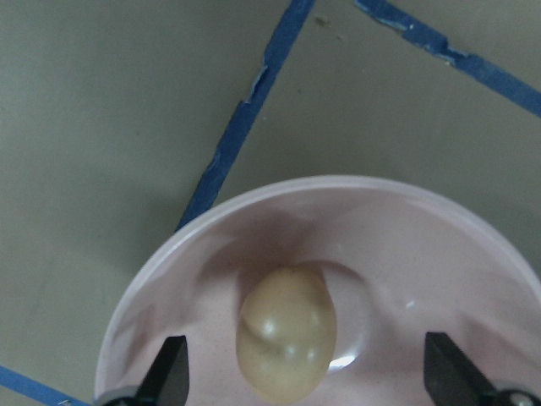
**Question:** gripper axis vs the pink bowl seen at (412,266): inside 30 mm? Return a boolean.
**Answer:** false

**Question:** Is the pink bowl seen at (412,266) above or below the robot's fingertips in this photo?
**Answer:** The pink bowl seen at (412,266) appears above the robot's fingertips in the photo.

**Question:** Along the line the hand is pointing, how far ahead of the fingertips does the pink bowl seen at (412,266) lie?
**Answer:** That'd be 0.8 cm.

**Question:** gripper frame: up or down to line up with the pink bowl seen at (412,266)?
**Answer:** Shift up.

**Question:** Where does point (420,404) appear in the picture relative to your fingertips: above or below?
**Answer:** In the picture, point (420,404) is below the fingertips.

